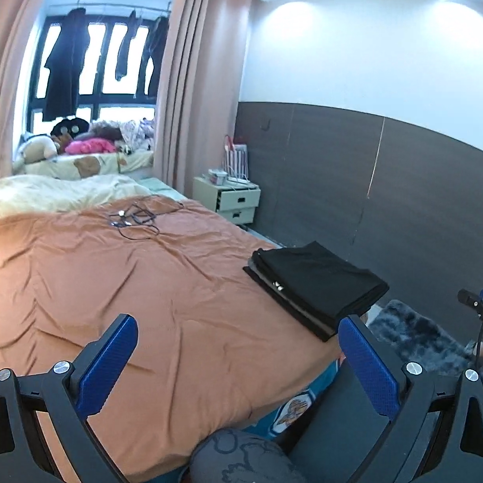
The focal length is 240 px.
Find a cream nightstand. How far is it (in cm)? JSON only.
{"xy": [235, 201], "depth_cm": 177.4}
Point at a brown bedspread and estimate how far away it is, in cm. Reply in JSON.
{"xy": [34, 287], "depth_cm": 50.6}
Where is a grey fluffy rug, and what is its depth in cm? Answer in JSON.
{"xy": [416, 338], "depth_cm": 93.5}
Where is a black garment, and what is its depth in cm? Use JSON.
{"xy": [60, 98], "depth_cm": 127.1}
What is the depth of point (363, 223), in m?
1.331
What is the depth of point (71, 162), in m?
1.335
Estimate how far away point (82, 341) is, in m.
0.401
